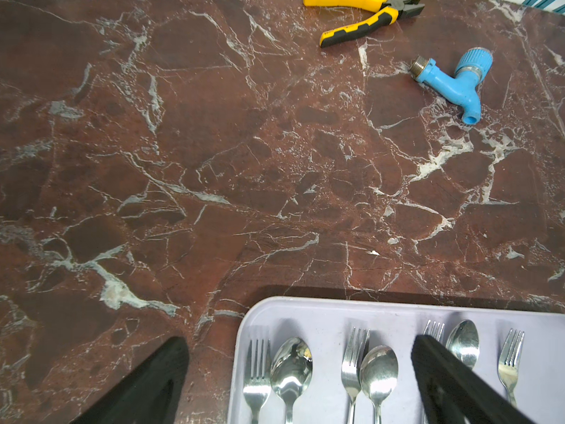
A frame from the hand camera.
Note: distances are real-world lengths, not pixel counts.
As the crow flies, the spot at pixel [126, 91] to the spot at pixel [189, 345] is 25.3 cm.
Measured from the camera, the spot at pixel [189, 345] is 21.7 cm away.
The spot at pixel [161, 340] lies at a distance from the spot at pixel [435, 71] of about 41.4 cm.
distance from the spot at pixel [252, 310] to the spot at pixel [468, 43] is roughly 46.1 cm
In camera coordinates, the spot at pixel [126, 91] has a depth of 26.9 cm.
